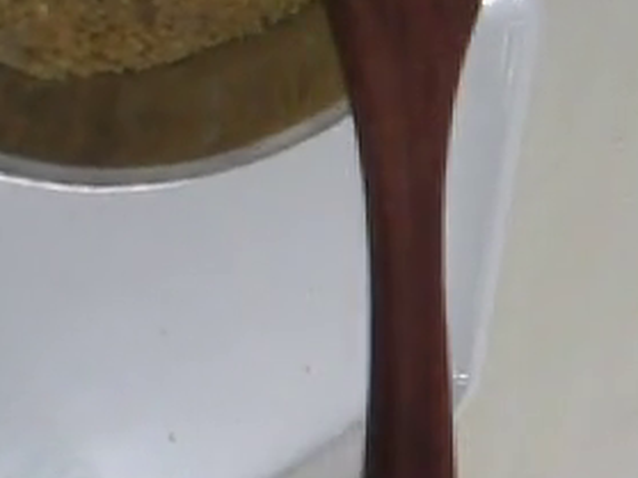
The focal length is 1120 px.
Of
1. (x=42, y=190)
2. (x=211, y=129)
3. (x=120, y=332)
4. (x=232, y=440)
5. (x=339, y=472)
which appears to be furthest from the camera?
(x=339, y=472)

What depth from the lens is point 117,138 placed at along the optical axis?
168 millimetres

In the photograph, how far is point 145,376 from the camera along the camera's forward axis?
29.3 centimetres

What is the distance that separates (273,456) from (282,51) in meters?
0.191

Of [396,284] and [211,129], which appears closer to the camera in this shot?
[396,284]

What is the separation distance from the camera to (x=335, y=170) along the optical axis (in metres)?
0.295

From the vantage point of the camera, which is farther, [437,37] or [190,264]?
[190,264]

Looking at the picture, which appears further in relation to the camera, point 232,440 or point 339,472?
point 339,472

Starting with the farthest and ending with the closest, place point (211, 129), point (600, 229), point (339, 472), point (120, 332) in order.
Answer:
point (600, 229), point (339, 472), point (120, 332), point (211, 129)

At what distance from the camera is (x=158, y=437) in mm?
310

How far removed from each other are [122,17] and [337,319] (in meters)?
0.167

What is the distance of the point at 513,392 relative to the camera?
442 mm

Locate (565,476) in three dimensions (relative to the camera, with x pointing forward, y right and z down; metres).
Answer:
(0.531, 0.119, 0.115)

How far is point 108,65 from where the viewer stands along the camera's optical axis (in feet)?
0.587

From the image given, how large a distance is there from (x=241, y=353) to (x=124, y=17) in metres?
0.149

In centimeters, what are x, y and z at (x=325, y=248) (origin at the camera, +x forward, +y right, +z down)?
(31.0, 0.2, 0.3)

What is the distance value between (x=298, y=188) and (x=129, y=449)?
85mm

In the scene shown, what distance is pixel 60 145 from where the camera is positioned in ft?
0.524

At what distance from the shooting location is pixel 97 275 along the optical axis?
26.4cm

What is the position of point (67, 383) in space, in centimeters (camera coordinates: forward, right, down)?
(27.6, -6.0, 3.5)

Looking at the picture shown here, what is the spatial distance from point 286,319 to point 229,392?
0.027 meters

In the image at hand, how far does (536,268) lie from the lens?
0.397m

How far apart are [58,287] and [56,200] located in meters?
0.023
